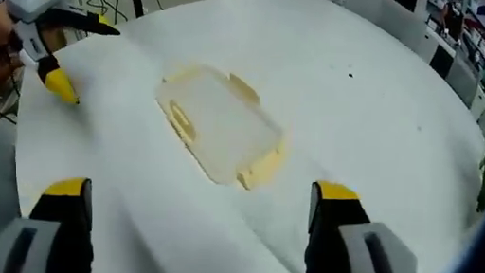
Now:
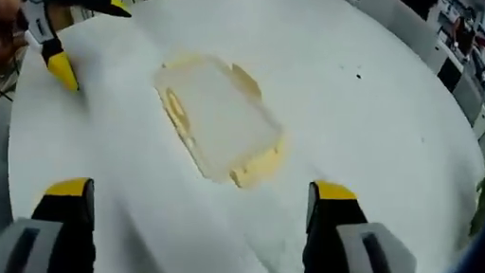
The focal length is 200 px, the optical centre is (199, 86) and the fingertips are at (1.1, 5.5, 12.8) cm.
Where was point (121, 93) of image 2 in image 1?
[123, 109]
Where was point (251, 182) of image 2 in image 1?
[256, 183]
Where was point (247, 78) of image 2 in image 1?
[245, 86]
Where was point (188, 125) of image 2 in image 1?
[195, 135]
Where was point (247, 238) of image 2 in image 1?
[256, 234]
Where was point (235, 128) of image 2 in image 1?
[237, 134]
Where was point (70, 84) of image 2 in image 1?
[68, 98]
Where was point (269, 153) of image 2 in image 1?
[270, 155]
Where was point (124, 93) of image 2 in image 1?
[126, 109]
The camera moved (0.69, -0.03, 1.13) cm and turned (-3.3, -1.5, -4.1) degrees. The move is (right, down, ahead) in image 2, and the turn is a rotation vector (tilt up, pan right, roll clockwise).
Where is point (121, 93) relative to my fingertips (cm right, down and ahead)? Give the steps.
Same point in image 1: (123, 109)
Lens distortion: small
With the camera's turn undone = (123, 109) rotated by (3.3, 1.5, 4.1) degrees = (128, 92)
Parallax in x = 128 - 121 = 7 px, too small to triangulate
Depth ≈ 26.5 cm
Right of the camera ≈ -10.8 cm
Down from the camera ≈ 0.9 cm
From the fingertips = (right, down, depth) - fingertips = (-10.8, 0.9, 26.5) - (1.1, 5.5, 12.8) = (-11.9, -4.6, 13.7) cm
Would closing now pinch that exact spot? no
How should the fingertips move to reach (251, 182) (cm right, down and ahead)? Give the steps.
Same point in image 1: (256, 183)
Lens distortion: too large to triangulate
Depth ≈ 18.2 cm
Right of the camera ≈ 5.3 cm
Down from the camera ≈ 9.7 cm
From the fingertips = (right, down, depth) - fingertips = (5.3, 9.7, 18.2) - (1.1, 5.5, 12.8) = (4.2, 4.2, 5.4) cm
Would closing now pinch that exact spot? no
